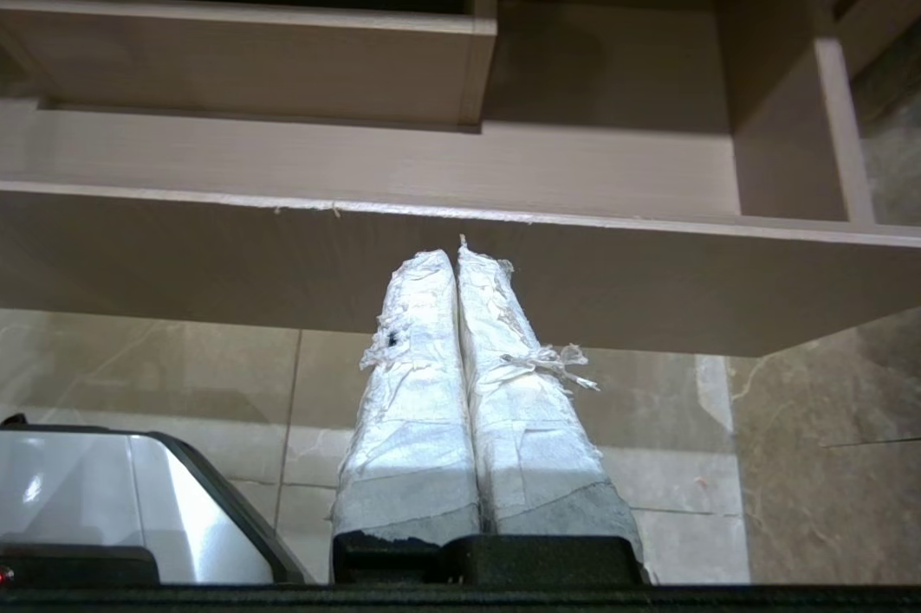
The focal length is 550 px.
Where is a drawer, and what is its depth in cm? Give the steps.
Location: (357, 55)
Opposite edges: (15, 57), (490, 57)
Size in pixels = 490 - 15 = 475 px
Real size ≈ 42.1 cm
Depth = focal length * real size / size in pixels = 550 * 42.1 / 475 = 48.7 cm
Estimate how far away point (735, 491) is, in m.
0.68
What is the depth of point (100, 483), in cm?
45.5
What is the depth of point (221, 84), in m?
0.51
